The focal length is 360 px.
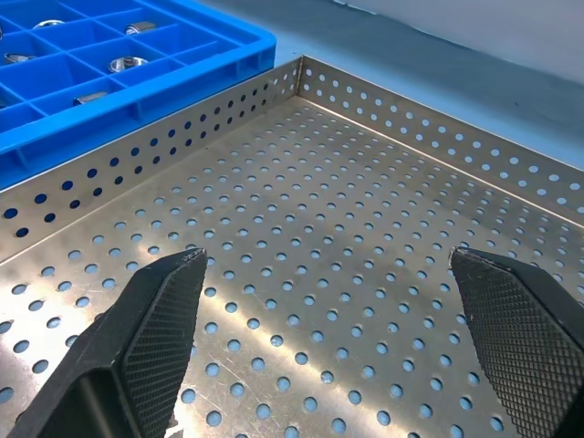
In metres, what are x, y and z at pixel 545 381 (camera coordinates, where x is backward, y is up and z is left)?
(-0.065, -0.030, -0.047)

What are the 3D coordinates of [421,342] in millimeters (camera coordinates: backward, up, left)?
(-203, -70, -76)

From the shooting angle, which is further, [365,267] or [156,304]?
[365,267]

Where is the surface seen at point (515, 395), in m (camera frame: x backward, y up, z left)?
(-0.073, -0.036, -0.047)

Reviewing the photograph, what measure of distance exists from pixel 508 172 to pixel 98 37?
0.401 metres

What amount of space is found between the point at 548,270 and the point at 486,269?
8.93 inches

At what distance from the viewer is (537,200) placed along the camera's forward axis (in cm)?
30.8

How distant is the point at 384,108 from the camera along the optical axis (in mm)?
343

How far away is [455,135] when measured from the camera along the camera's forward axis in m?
0.319

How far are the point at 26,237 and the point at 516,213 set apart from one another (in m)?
0.355

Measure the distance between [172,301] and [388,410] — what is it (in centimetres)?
14.4

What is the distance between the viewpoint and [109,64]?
320 mm

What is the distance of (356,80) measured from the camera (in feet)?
1.135

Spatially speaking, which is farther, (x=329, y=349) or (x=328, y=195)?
(x=328, y=195)

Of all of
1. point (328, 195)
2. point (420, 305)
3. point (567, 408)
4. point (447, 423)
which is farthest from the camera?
point (328, 195)

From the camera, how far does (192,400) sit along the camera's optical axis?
16.5 cm

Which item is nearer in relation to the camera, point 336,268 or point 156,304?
point 156,304

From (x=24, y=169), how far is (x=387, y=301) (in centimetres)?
22.2

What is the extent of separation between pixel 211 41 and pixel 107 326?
0.356 m

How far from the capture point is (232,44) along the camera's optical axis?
1.143 feet

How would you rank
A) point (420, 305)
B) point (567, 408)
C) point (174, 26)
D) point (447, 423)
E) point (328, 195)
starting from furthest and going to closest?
point (174, 26) → point (328, 195) → point (420, 305) → point (447, 423) → point (567, 408)

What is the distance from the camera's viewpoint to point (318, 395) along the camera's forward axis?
0.174 meters

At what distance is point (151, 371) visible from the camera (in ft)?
0.215
